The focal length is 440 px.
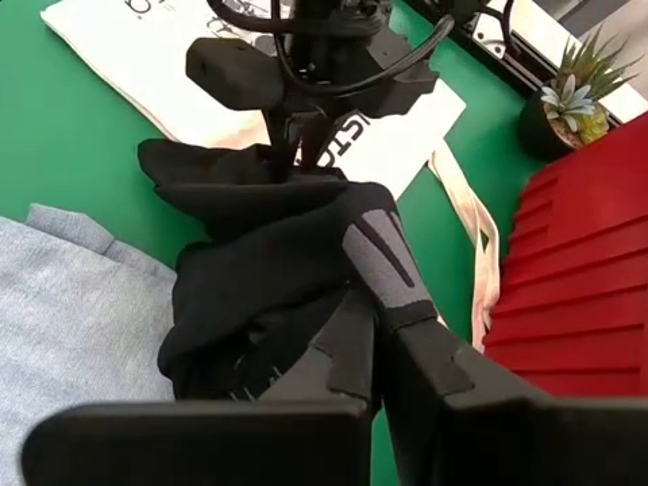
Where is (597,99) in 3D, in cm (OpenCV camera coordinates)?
(31.1, -16.3, 49.5)

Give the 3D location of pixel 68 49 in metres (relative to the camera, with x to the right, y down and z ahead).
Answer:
(-0.217, -0.164, 0.369)

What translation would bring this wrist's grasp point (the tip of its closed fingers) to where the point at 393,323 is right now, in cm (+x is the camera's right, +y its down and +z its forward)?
(0.3, -0.3, -2.4)

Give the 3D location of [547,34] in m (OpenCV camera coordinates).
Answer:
(0.324, -0.302, 0.632)

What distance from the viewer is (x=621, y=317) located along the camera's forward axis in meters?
0.321

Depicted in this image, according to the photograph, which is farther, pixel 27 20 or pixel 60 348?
pixel 27 20

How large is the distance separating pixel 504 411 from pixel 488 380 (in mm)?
19

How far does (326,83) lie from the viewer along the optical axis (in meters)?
0.288

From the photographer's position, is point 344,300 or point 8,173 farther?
point 8,173

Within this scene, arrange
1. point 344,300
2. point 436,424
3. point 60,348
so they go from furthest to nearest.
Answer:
point 60,348, point 344,300, point 436,424

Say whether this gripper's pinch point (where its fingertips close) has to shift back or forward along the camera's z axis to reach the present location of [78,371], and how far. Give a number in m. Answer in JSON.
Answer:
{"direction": "forward", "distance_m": 0.150}

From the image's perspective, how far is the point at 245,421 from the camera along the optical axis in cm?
3.5

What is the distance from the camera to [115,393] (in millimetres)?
269

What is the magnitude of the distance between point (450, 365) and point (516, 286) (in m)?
0.424

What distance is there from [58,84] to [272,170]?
0.624 ft

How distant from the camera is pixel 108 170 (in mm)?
354

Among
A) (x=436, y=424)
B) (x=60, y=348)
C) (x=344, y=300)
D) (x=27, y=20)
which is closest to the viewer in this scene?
(x=436, y=424)

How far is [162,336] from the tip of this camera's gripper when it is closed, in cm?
22.2

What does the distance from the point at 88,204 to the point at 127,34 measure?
0.166 meters

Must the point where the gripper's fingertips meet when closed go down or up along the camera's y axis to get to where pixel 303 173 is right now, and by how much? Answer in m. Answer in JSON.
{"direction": "up", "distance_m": 0.077}

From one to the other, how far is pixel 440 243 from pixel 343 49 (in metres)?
0.257

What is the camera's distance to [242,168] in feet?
1.177

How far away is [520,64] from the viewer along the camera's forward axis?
0.587m

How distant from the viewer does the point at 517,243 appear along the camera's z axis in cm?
48.8

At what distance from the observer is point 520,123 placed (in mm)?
562

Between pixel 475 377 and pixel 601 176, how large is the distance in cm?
43.5

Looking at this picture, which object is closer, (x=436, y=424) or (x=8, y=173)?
(x=436, y=424)
